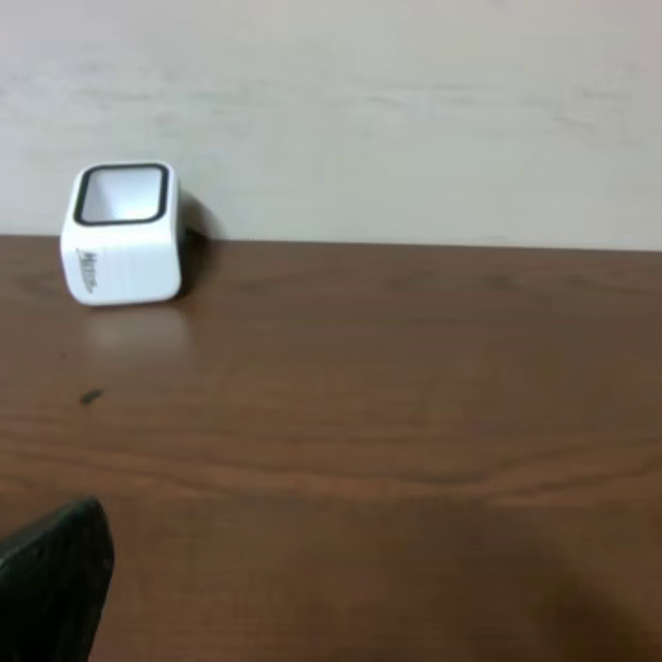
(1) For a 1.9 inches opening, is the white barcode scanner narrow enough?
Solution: nope
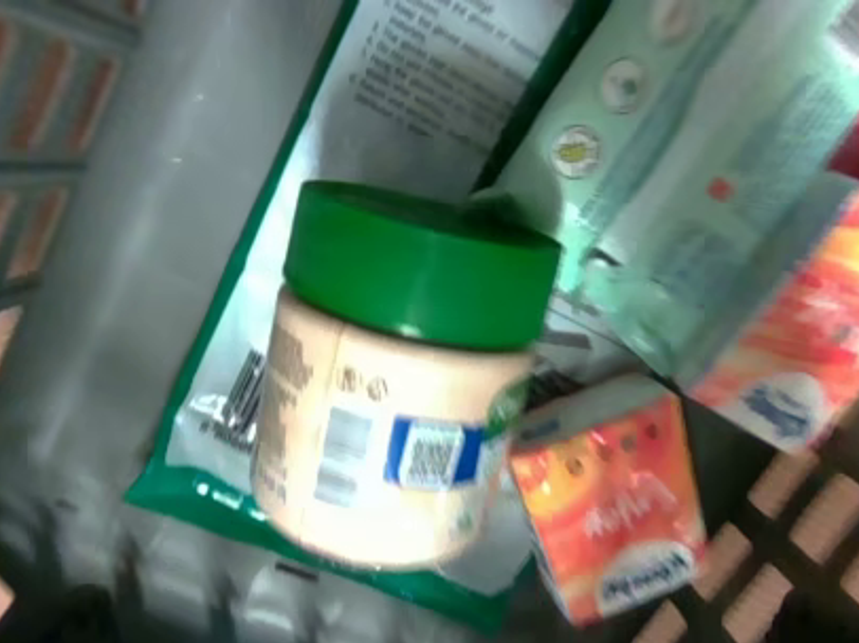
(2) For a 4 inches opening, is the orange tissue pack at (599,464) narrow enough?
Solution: yep
